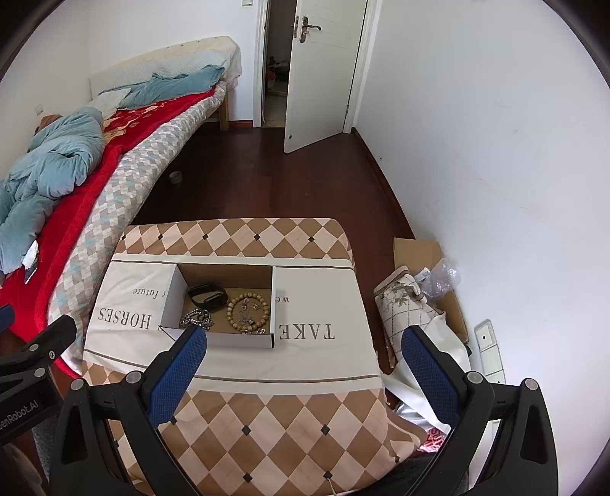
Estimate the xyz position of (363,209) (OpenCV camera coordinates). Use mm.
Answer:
(353, -294, 1340)

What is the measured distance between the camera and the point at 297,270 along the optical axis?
47.4 cm

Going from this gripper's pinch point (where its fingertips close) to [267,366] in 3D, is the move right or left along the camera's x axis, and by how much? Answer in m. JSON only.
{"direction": "left", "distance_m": 0.059}

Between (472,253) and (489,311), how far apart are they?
0.222m

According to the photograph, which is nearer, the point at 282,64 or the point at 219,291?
the point at 219,291

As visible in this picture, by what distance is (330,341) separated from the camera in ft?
1.282

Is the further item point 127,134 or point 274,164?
point 274,164

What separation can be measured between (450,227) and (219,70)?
6.312 ft

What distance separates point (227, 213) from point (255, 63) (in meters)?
1.426

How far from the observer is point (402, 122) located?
1.140 m

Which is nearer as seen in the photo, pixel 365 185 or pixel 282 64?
pixel 365 185

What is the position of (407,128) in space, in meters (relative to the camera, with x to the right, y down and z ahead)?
(0.594, -0.744, 1.093)

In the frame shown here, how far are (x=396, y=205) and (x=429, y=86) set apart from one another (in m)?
0.730

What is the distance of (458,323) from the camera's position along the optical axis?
709mm

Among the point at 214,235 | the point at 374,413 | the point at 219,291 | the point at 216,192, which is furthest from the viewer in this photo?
the point at 216,192

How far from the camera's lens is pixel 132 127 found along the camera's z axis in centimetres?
89.8

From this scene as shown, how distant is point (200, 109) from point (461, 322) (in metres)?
1.679

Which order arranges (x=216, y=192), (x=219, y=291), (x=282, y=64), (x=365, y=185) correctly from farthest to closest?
(x=282, y=64) > (x=365, y=185) > (x=216, y=192) > (x=219, y=291)

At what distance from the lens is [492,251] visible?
0.596 meters

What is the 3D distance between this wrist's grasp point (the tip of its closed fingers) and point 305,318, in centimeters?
29.2

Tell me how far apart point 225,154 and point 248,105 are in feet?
2.096

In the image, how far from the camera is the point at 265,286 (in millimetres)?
434

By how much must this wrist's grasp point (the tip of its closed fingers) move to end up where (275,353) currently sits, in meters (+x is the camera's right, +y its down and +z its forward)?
(-0.047, 0.120, 0.238)

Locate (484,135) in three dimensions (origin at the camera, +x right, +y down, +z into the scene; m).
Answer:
(0.645, -0.441, 0.562)

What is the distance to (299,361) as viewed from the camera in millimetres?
364

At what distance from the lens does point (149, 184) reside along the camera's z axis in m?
0.686

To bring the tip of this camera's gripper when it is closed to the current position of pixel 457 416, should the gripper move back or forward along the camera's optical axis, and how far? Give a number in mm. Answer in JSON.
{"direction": "back", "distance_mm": 75}
